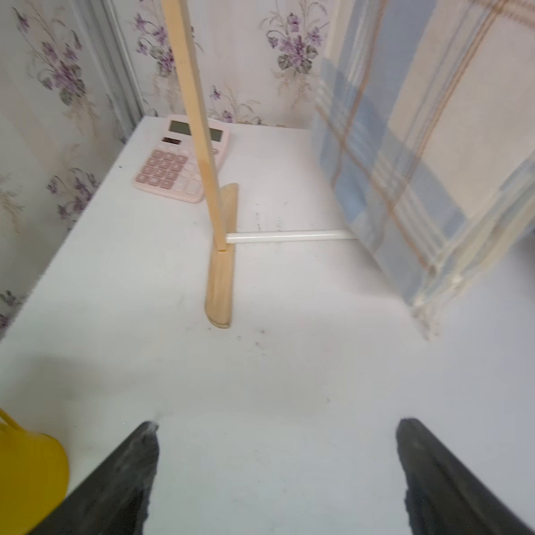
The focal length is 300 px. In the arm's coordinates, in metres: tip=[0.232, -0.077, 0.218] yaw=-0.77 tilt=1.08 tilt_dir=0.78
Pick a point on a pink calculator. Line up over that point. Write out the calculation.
Pink calculator: at (169, 175)
Going straight down, the gripper lands at: (273, 467)
Error right in the image ~ -0.166 m
Error up in the image ~ 0.356 m
Image right, in the arm's axes = (cos(yaw), sin(yaw)) = (cos(-0.77), sin(-0.77)) = (0.718, -0.696)
Image up, in the arm's axes = (-sin(yaw), cos(yaw)) = (0.696, 0.718)
Move = error right * image right + error up * image up = -0.166 * (0.718, -0.696) + 0.356 * (0.696, 0.718) = (0.129, 0.371) m
Target = tip + move = (0.232, -0.077) + (0.129, 0.371) = (0.361, 0.294) m
Length of the move = sqrt(0.129**2 + 0.371**2) = 0.393 m
Already lined up (within 0.02 m)? 0.393 >= 0.02, so no
